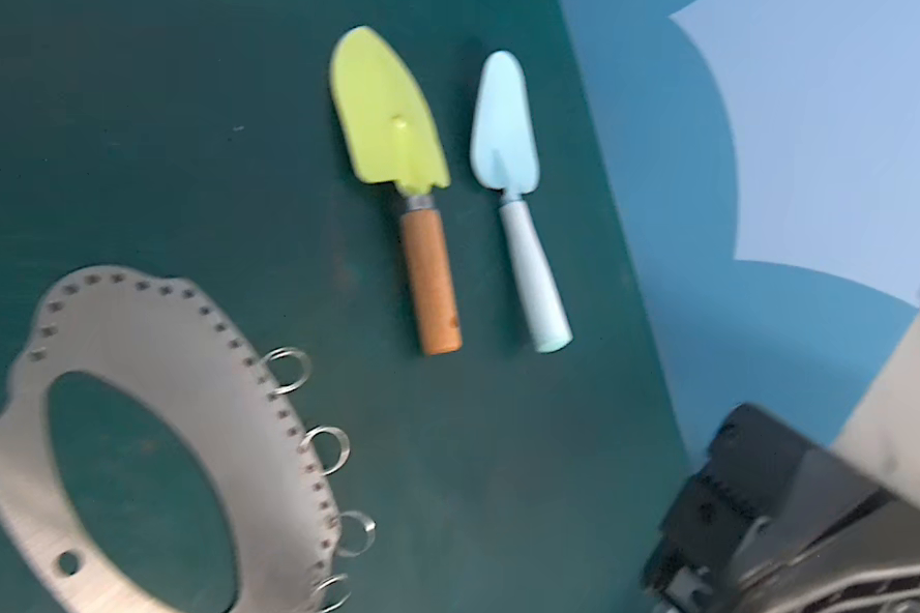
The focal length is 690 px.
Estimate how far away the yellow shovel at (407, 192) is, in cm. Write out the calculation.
True size: about 18.9 cm
Endpoints: (357, 27), (456, 349)
Apparent size = sqrt((456 - 357)^2 + (349 - 27)^2) = 337 px
Distance from the camera = focal length * true size / apparent size = 690 * 18.9 / 337 = 38.7 cm
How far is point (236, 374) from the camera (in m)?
0.32
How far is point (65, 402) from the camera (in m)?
0.27
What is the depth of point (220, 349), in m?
0.32
